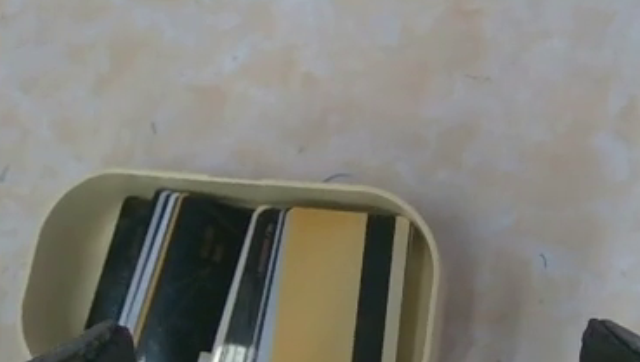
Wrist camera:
Operator: Verify: the point at (124, 134) has smaller depth from the camera than the point at (240, 217). Reply YES or NO.
Robot: NO
Operator: Range to the point at (58, 191), in m? No need to be exact. Tell me briefly.
Robot: The point at (58, 191) sits about 0.41m away.
Operator: Depth reading at the point at (276, 6), in m? No need to be exact. Tell me briefly.
Robot: It's roughly 0.41m from the lens.
Operator: ok so the point at (561, 108) and the point at (120, 32), which one is further away from the camera in this shot
Tell me briefly.
Robot: It's the point at (120, 32).
Operator: What depth does the camera see the point at (540, 355) at, in m? No need to be exact. Tell me briefly.
Robot: Approximately 0.32m.
Operator: How far apart are the point at (124, 134) and the point at (276, 6) in real space, point to point, in m? No need to be exact. Tell me briefly.
Robot: Close to 0.11m.
